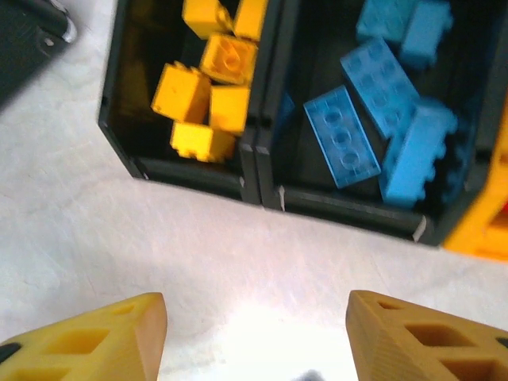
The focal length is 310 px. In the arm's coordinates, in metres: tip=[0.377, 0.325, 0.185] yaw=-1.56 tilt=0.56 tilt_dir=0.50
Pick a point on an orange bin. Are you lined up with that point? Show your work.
Orange bin: pixel (484, 222)
Where the gripper would land: (314, 240)
Offset right in the image ≈ 0.098 m
Offset up in the image ≈ 0.019 m
Image right, in the arm's axes = (cos(yaw), sin(yaw)) = (cos(-1.56), sin(-1.56)) = (0.011, -1.000)
Image up, in the arm's axes = (-sin(yaw), cos(yaw)) = (1.000, 0.011)
Move = offset right × image right + offset up × image up = 0.098 × (0.011, -1.000) + 0.019 × (1.000, 0.011) = (0.020, -0.098) m
New position = tip + move = (0.377, 0.325) + (0.020, -0.098) = (0.397, 0.227) m
Distance to move = √(0.020² + (-0.098)²) = 0.100 m
Lined up (within 0.02 m)? 0.100 ≥ 0.02, so no
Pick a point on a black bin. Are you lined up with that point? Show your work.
Black bin: pixel (119, 119)
Where the gripper would land: (314, 240)
Offset right in the image ≈ -0.133 m
Offset up in the image ≈ 0.095 m
Image right, in the arm's axes = (cos(yaw), sin(yaw)) = (cos(-1.56), sin(-1.56)) = (0.011, -1.000)
Image up, in the arm's axes = (-sin(yaw), cos(yaw)) = (1.000, 0.011)
Move = offset right × image right + offset up × image up = -0.133 × (0.011, -1.000) + 0.095 × (1.000, 0.011) = (0.094, 0.134) m
New position = tip + move = (0.377, 0.325) + (0.094, 0.134) = (0.471, 0.459) m
Distance to move = √(0.094² + 0.134²) = 0.164 m
Lined up (within 0.02 m)? 0.164 ≥ 0.02, so no
